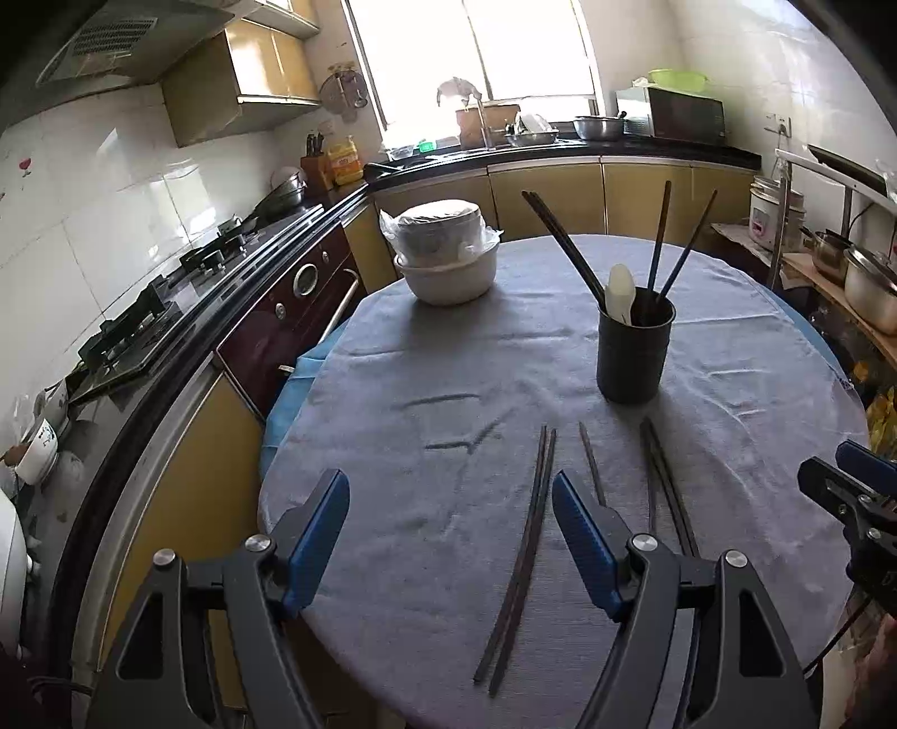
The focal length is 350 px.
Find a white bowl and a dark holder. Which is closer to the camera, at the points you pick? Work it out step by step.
White bowl: pixel (449, 284), depth ≈ 52.4 cm
Dark holder: pixel (630, 353), depth ≈ 29.2 cm
Depths: 29.2 < 52.4
Closer to the camera: dark holder
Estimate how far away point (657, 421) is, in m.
0.309
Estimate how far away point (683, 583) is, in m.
0.060
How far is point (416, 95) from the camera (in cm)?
127.8
